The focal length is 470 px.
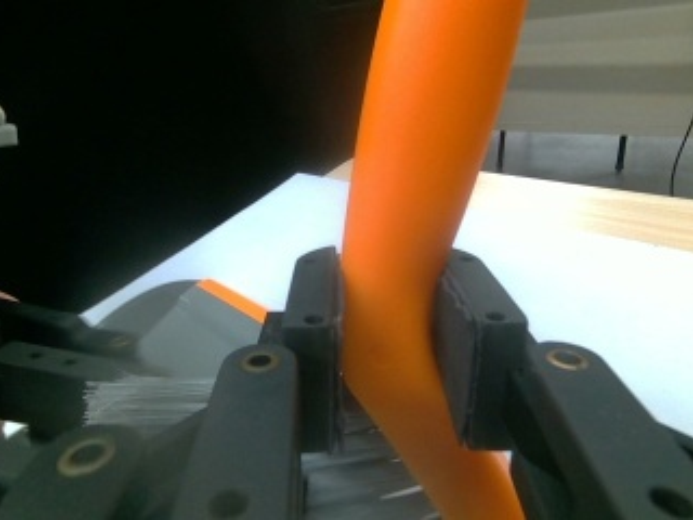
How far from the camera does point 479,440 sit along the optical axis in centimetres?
7.8

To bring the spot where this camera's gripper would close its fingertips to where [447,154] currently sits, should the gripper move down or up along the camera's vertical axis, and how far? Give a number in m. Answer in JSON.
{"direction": "up", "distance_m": 0.023}

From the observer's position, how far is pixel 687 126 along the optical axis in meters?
1.167

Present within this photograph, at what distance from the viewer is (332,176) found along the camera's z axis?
592 mm

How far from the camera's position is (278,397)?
6.1cm

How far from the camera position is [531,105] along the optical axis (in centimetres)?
141.9

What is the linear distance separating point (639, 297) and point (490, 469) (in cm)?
25.9

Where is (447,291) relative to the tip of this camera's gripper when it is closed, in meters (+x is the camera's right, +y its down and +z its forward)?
(0.010, -0.001, -0.029)

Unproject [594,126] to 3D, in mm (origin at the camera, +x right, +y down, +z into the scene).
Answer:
(698, -375, 1324)

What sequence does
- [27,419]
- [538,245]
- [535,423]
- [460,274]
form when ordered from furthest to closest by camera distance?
1. [538,245]
2. [27,419]
3. [460,274]
4. [535,423]

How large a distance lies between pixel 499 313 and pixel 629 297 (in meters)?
0.271

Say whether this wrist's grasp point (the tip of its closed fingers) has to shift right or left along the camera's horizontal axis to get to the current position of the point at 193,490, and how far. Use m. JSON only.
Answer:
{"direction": "left", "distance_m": 0.022}

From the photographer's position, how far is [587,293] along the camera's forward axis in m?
0.309

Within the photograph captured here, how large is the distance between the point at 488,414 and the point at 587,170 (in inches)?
70.20

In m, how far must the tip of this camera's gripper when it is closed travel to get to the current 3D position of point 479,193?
0.397

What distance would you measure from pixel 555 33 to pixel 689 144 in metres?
0.446

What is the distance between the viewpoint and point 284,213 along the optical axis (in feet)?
1.696

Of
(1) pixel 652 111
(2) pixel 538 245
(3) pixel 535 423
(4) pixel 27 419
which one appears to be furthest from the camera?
(1) pixel 652 111

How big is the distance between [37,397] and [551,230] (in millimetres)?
357

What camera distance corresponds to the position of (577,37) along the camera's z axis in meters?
1.233

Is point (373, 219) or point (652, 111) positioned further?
point (652, 111)

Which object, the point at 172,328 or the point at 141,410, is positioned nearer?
the point at 141,410

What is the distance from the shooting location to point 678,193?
4.403 ft

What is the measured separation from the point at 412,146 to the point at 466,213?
363mm

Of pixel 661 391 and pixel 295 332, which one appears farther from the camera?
pixel 661 391

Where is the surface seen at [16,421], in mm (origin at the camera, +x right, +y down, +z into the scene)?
(-85, 41, 119)

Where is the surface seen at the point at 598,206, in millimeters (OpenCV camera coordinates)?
(221, -47, 413)
